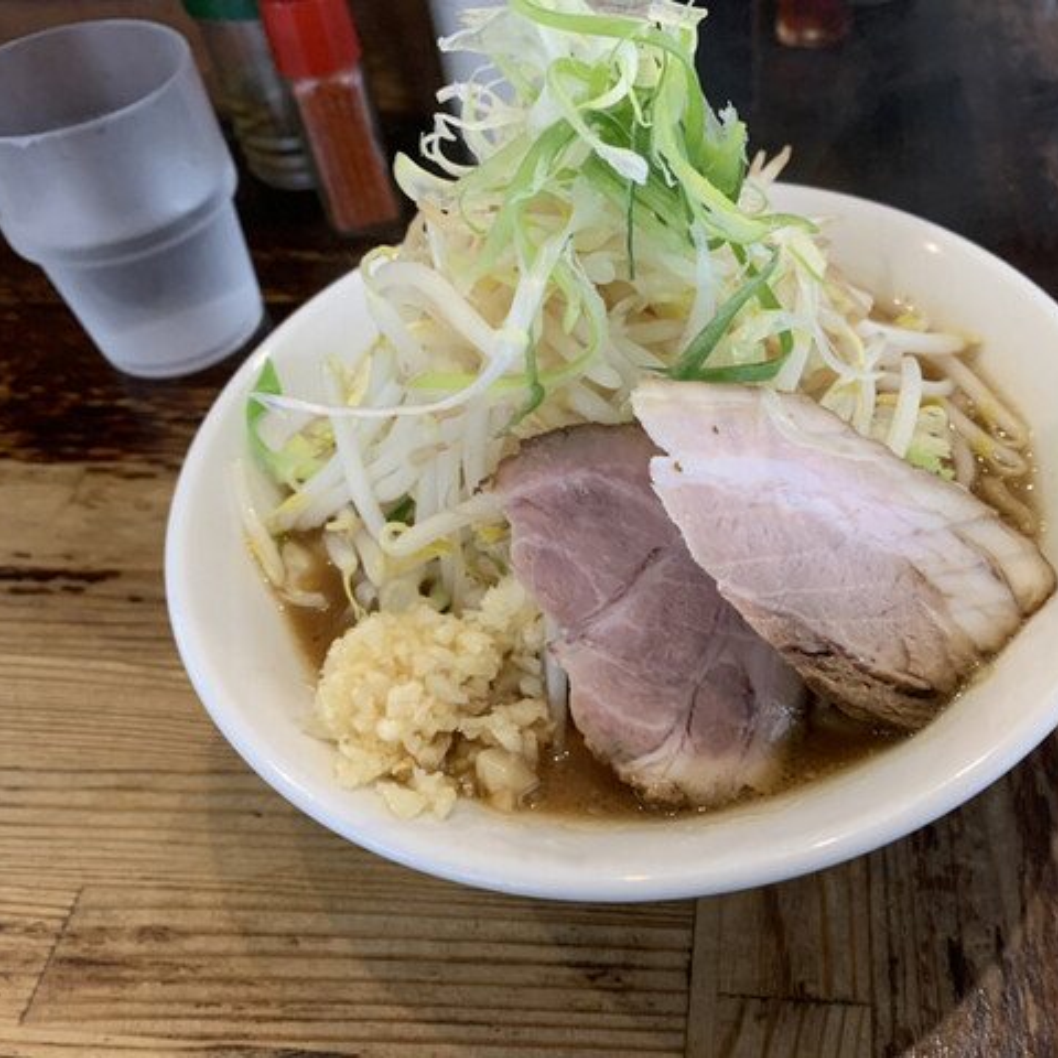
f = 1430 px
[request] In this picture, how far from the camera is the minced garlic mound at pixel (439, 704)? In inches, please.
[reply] 12.6 inches
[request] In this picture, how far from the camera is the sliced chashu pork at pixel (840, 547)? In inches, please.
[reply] 12.3 inches
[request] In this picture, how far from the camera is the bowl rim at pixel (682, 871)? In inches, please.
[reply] 11.1 inches
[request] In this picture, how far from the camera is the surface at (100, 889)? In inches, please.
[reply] 13.6 inches
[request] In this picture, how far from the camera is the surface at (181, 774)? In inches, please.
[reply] 14.4 inches
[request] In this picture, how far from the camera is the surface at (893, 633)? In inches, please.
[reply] 12.4 inches
